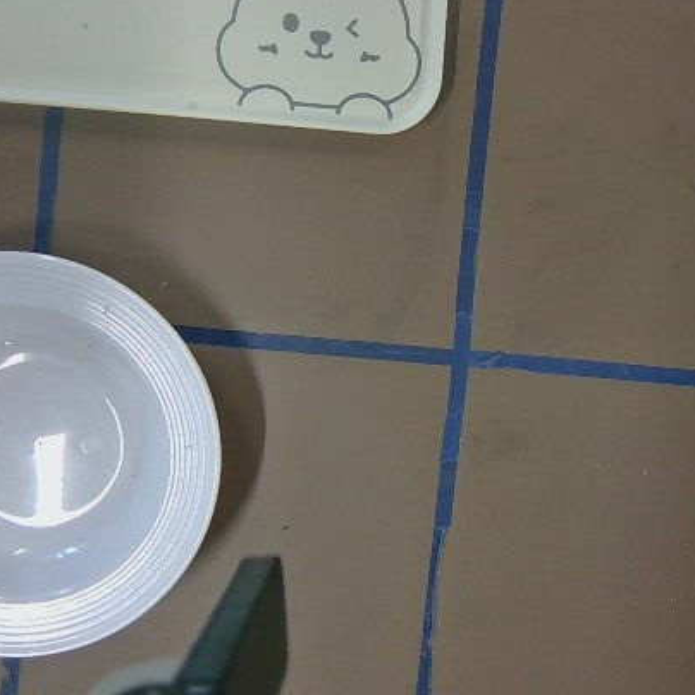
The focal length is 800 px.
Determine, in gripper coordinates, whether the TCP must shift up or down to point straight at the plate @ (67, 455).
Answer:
To aim directly at the plate @ (67, 455), the end effector must shift, in its own frame, down.
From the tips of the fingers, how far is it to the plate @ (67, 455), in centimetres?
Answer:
The fingertips are 38.8 centimetres from the plate @ (67, 455).
